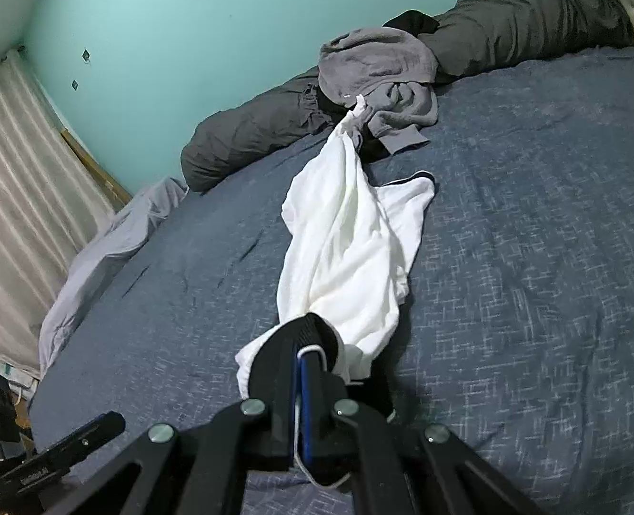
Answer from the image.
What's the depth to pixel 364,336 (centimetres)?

About 22.5 centimetres.

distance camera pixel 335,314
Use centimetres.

I'd estimate 25.6 centimetres.

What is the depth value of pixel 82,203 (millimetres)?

I'd say 1437 millimetres.

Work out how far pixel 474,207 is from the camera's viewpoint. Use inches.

The camera is 11.1 inches from pixel 474,207.

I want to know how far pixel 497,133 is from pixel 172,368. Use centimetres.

They're about 59.1 centimetres apart.

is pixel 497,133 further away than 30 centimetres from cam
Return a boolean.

True

